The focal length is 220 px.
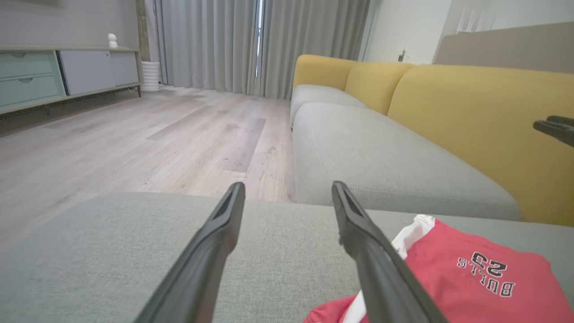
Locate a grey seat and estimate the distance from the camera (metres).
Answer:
(381,152), 0.660 metres

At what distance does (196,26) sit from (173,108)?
65.82 inches

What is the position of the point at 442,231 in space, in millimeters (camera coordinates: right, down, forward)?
(228, 88, 314)

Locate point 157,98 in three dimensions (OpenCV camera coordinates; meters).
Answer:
(-1.487, -0.843, 2.495)

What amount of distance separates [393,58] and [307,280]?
2535 mm

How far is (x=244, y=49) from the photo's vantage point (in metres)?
3.19

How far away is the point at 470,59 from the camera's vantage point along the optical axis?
122.6cm

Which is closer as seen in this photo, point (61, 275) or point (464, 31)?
point (61, 275)

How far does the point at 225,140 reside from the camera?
1.59 metres

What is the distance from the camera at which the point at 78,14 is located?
182.3cm

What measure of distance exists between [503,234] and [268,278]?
0.40 meters

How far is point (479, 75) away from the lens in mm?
833

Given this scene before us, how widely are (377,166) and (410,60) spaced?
176.5 centimetres

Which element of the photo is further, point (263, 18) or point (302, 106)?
point (263, 18)

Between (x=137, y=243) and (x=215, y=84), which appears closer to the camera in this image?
(x=137, y=243)

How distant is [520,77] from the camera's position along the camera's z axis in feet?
2.22

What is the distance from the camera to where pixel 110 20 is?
2.18 meters

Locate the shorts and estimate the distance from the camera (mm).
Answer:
(475,278), 224 mm

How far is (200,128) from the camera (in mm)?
1753
